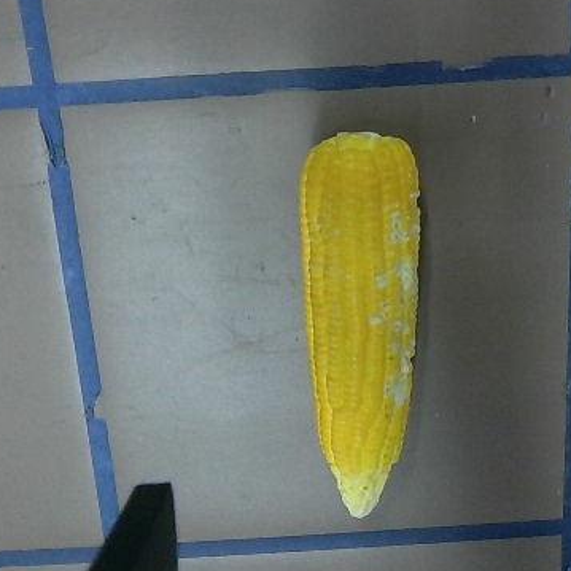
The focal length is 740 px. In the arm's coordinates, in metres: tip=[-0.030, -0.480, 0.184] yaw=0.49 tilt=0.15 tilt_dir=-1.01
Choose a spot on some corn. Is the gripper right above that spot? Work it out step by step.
Corn: pixel (358, 182)
Going straight down, the gripper lands at: (363, 282)
Error right in the picture ≈ -0.002 m
Error up in the picture ≈ 0.042 m
Picture right, in the arm's axes = (cos(yaw), sin(yaw)) = (cos(0.49), sin(0.49)) = (0.882, 0.471)
Picture up, in the arm's axes = (-sin(yaw), cos(yaw)) = (-0.471, 0.882)
Move = error right × picture right + error up × picture up = -0.002 × (0.882, 0.471) + 0.042 × (-0.471, 0.882) = (-0.022, 0.036) m
New position = tip + move = (-0.030, -0.480) + (-0.022, 0.036) = (-0.052, -0.444) m
Distance to move = √((-0.022)² + 0.036²) = 0.042 m
Lined up (within 0.02 m)? 0.042 ≥ 0.02, so no
